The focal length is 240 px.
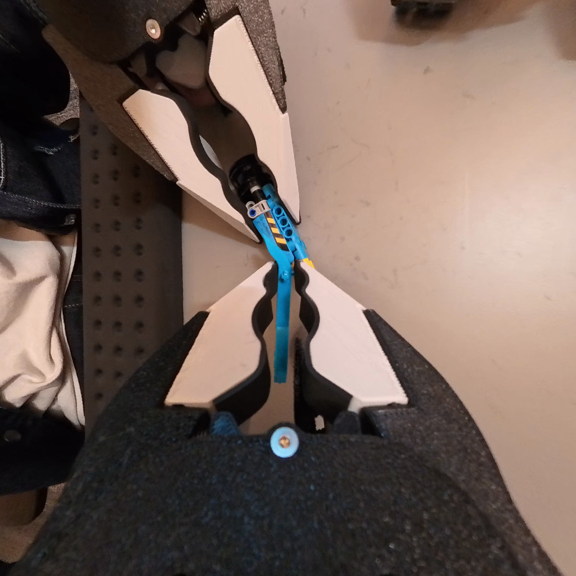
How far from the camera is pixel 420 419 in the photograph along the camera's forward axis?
5.9 cm

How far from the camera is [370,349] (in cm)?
7.8

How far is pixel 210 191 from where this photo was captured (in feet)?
0.480

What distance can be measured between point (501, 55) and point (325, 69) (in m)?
0.107

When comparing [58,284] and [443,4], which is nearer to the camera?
[443,4]

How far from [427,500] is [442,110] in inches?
7.92

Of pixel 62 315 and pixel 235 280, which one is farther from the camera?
pixel 62 315

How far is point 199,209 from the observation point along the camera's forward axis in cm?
20.5

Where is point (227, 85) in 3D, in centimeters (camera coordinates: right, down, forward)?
(-3.0, -9.9, 11.8)

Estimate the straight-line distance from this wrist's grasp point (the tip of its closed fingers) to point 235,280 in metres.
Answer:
0.062

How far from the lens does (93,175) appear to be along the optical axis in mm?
212

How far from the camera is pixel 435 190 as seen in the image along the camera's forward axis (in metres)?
0.156

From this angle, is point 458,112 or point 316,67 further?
point 316,67

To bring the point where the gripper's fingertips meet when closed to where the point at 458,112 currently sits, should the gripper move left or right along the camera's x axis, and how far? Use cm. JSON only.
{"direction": "right", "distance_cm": 10.8}

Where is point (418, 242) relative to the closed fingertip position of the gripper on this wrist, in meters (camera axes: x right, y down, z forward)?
(0.087, -0.015, 0.007)

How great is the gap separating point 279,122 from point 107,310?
202 millimetres

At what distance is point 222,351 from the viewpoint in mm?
77

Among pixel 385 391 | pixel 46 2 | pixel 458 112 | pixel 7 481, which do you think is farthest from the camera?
pixel 7 481

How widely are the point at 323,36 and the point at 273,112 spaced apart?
0.108m

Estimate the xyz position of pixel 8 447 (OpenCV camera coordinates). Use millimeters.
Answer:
(-296, 169, 256)

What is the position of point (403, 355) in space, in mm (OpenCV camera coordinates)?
(36, 21, 76)

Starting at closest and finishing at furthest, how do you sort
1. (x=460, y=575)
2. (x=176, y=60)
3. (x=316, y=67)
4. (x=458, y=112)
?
(x=460, y=575)
(x=176, y=60)
(x=458, y=112)
(x=316, y=67)

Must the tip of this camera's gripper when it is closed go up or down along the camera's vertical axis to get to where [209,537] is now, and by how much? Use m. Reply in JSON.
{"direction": "down", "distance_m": 0.056}

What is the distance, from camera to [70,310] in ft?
1.015

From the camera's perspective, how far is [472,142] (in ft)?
0.490

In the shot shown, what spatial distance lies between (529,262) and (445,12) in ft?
0.543

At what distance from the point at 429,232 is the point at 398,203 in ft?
0.091
